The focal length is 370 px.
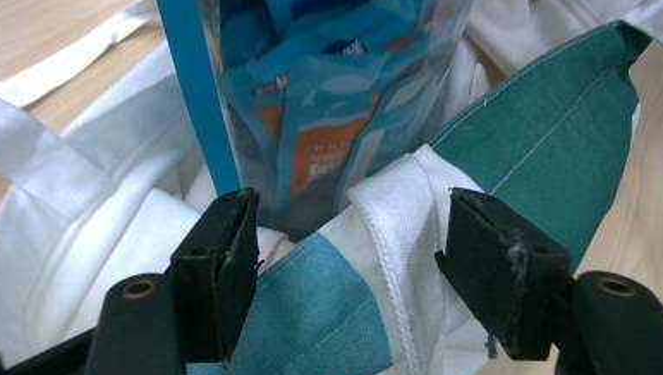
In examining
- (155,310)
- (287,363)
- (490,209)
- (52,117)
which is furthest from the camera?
(52,117)

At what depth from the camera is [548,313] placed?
0.070 metres

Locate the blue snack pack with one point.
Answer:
[322,93]

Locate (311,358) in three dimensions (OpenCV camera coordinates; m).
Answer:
(-0.006, 0.056, 0.121)

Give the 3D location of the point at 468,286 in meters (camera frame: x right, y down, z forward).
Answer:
(0.032, 0.023, 0.088)

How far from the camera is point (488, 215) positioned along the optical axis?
0.084 meters

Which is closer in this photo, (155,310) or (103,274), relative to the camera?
(155,310)

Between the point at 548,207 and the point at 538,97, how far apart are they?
0.053 meters

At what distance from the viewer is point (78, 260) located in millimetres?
184

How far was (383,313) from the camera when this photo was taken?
10.6 cm

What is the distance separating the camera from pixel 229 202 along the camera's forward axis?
0.305ft

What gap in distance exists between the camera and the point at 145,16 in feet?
1.007

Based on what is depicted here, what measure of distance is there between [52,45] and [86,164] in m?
0.151

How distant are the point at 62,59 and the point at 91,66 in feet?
0.079

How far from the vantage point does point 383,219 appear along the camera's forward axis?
0.099m

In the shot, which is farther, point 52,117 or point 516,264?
point 52,117

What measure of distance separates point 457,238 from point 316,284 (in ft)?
0.158

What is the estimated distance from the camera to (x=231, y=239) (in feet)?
0.258
